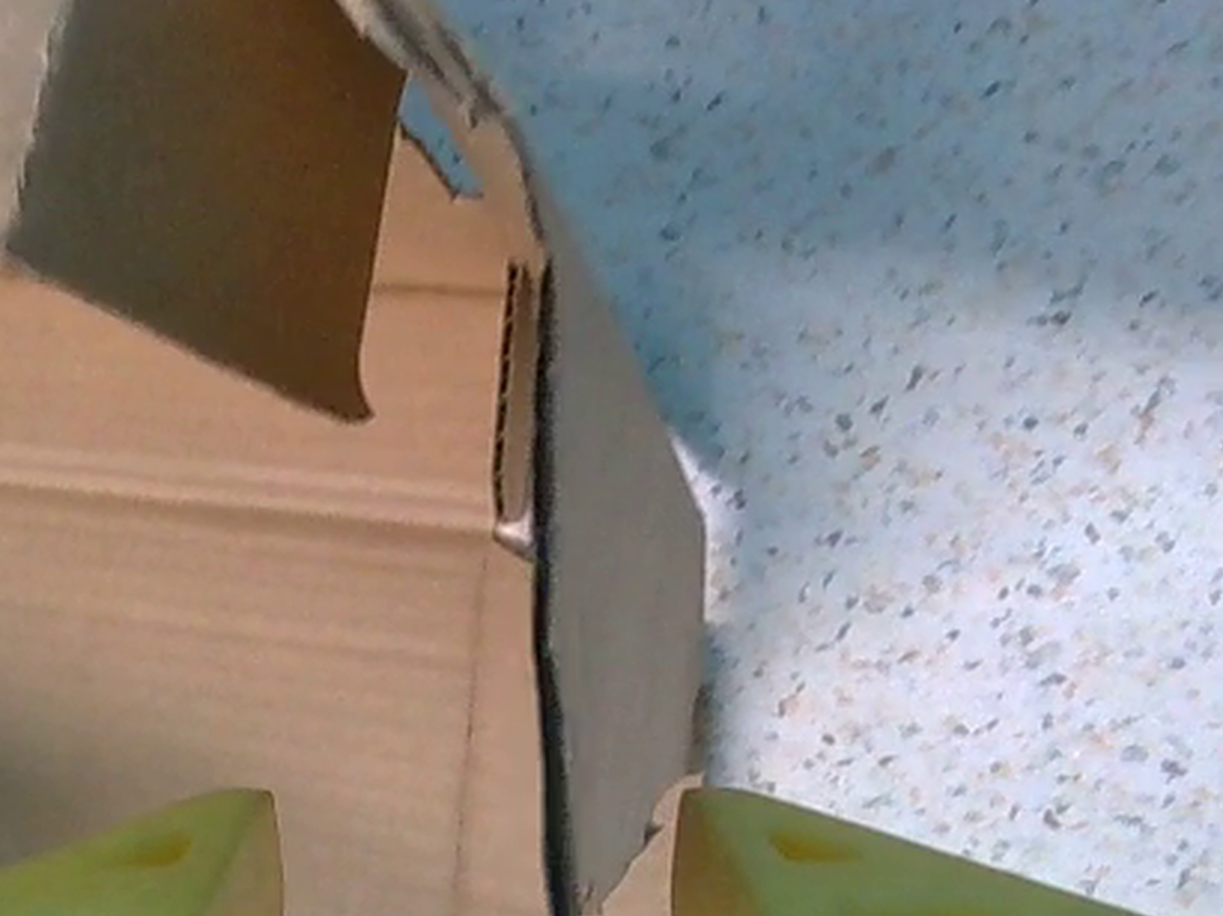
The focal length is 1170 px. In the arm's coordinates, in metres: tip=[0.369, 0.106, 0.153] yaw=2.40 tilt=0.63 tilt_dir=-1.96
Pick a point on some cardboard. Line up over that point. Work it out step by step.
Cardboard: at (73, 440)
Where the gripper would land: (648, 679)
Error right in the picture: about -0.129 m
Error up in the picture: about 0.052 m
Picture right, in the arm's axes = (cos(yaw), sin(yaw)) = (cos(2.40), sin(2.40)) = (-0.737, 0.675)
Picture up, in the arm's axes = (-sin(yaw), cos(yaw)) = (-0.675, -0.737)
Move = error right * picture right + error up * picture up = -0.129 * (-0.737, 0.675) + 0.052 * (-0.675, -0.737) = (0.060, -0.125) m
New position = tip + move = (0.369, 0.106) + (0.060, -0.125) = (0.429, -0.019) m
Distance to move = sqrt(0.060^2 + (-0.125)^2) = 0.139 m
Lined up before the move (within 0.02 m)? 0.139 >= 0.02, so no
